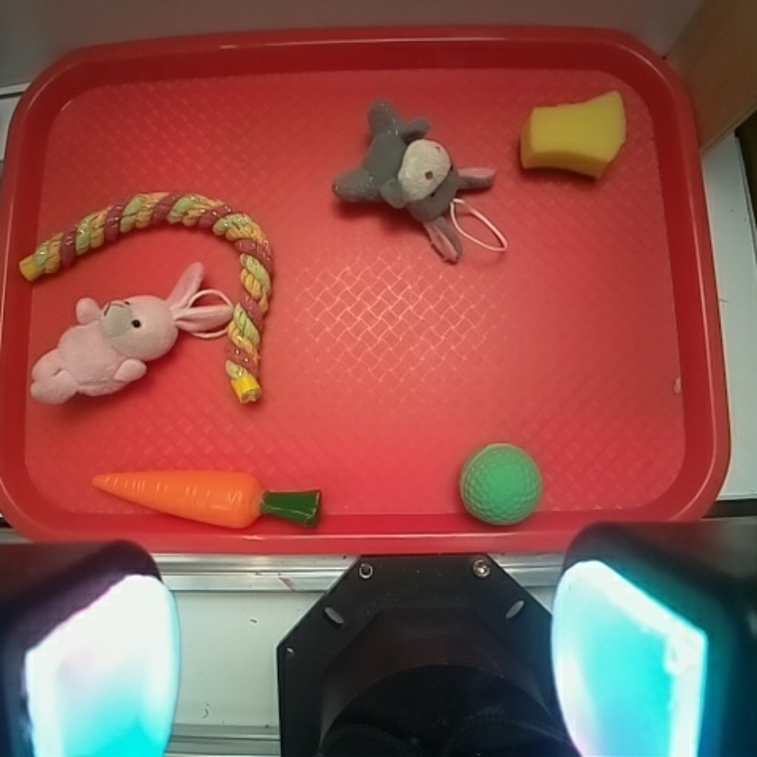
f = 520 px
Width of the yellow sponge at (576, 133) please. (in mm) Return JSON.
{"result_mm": 40}
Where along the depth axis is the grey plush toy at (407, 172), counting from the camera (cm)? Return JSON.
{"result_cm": 27.9}
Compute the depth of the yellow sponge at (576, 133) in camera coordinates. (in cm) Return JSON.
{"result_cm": 28.1}
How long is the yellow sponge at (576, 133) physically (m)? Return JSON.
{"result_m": 0.059}
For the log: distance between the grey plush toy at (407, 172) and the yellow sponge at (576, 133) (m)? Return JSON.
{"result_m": 0.098}
